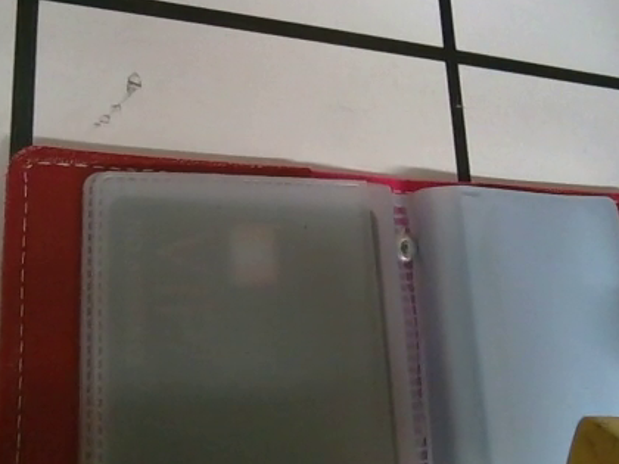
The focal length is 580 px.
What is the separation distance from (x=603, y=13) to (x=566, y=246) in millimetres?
82

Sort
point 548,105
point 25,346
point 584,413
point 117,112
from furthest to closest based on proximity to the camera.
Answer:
point 548,105, point 584,413, point 117,112, point 25,346

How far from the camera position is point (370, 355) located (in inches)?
4.45

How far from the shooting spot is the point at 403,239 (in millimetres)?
125

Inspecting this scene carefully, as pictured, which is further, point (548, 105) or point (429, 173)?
point (548, 105)

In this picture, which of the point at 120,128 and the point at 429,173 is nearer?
the point at 120,128

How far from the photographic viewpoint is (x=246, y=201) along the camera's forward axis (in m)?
0.110

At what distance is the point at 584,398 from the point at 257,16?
0.378 ft

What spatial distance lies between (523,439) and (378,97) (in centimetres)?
8.3

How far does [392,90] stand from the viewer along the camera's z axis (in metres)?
0.141

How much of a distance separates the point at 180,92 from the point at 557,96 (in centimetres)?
10.5

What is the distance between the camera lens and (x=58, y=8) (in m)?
0.111

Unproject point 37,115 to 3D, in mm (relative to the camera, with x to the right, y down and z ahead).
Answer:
(-51, -22, 106)

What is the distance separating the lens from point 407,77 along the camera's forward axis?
143mm

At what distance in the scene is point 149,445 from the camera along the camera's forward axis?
3.70 inches

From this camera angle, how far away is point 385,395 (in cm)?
11.3

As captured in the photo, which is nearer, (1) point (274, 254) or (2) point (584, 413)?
(1) point (274, 254)

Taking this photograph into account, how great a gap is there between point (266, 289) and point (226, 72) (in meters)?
0.048

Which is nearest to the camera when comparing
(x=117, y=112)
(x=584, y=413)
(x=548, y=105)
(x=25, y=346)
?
(x=25, y=346)

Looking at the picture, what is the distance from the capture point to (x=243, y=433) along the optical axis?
0.100 meters

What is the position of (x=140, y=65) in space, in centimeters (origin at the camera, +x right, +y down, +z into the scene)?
(-3.4, -3.4, 11.6)

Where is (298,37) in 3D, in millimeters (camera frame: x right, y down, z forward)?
(-3, -44, 133)

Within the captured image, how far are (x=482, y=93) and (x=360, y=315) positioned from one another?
0.073m
